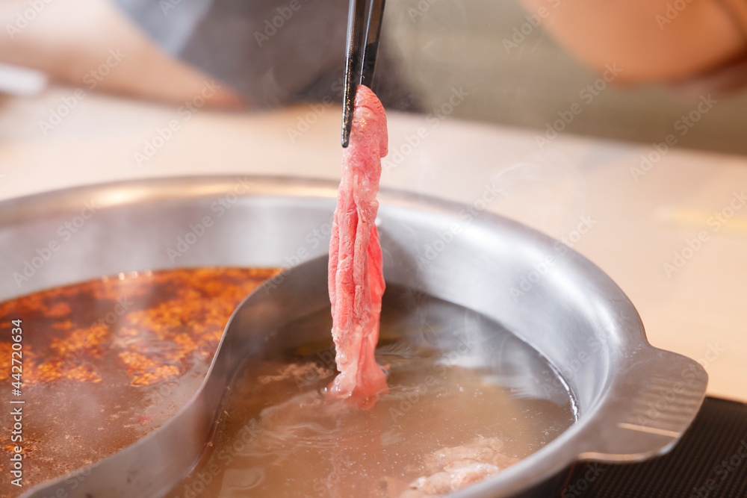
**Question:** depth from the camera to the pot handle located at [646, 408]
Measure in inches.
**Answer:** around 12.6 inches

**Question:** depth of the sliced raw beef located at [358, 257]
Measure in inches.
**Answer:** around 15.0 inches

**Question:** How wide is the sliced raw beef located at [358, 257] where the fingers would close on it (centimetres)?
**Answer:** around 2.0 centimetres

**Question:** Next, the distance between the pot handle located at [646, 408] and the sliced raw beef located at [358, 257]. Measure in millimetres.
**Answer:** around 128 millimetres

